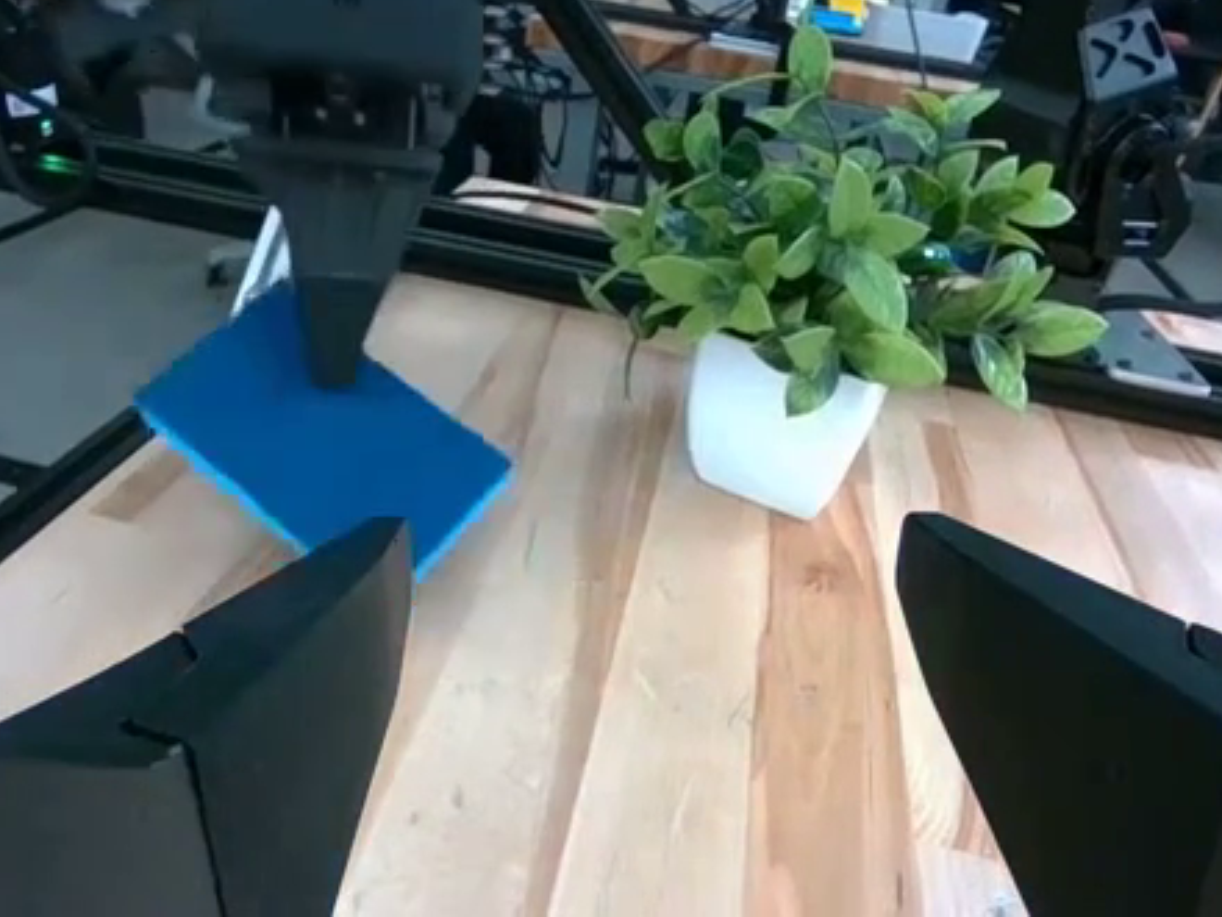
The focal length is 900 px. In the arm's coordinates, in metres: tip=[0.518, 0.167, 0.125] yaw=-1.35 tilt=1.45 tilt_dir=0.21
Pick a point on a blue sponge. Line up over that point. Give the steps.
Blue sponge: at (331, 457)
Where the gripper would land: below the image
Error right in the image ~ -0.083 m
Error up in the image ~ 0.148 m
Image right, in the arm's axes = (cos(yaw), sin(yaw)) = (cos(-1.35), sin(-1.35)) = (0.219, -0.976)
Image up, in the arm's axes = (-sin(yaw), cos(yaw)) = (0.976, 0.219)
Move = error right * image right + error up * image up = -0.083 * (0.219, -0.976) + 0.148 * (0.976, 0.219) = (0.126, 0.113) m
New position = tip + move = (0.518, 0.167) + (0.126, 0.113) = (0.644, 0.280) m
Distance to move = sqrt(0.126**2 + 0.113**2) = 0.169 m
Lined up before moving (within 0.02 m)? 0.169 >= 0.02, so no
